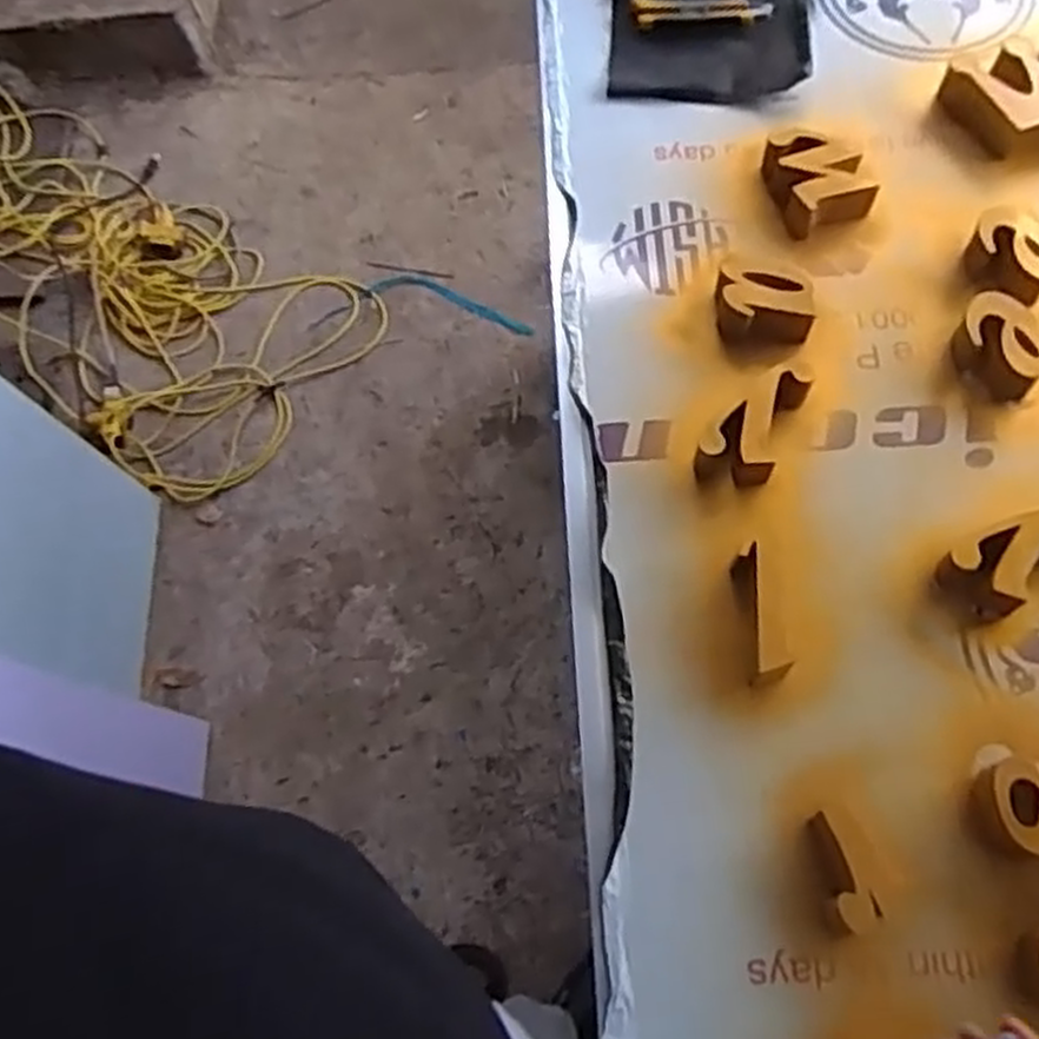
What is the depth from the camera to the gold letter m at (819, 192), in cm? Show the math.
Opposite edges: (763, 185), (879, 185)
Physical size across the view ≈ 11.7 cm
Apparent size = 879 - 763 = 116 px
Focal length ≈ 940 px
Distance = focal length * physical size / apparent size = 940 * 11.7 / 116 = 94.8 cm
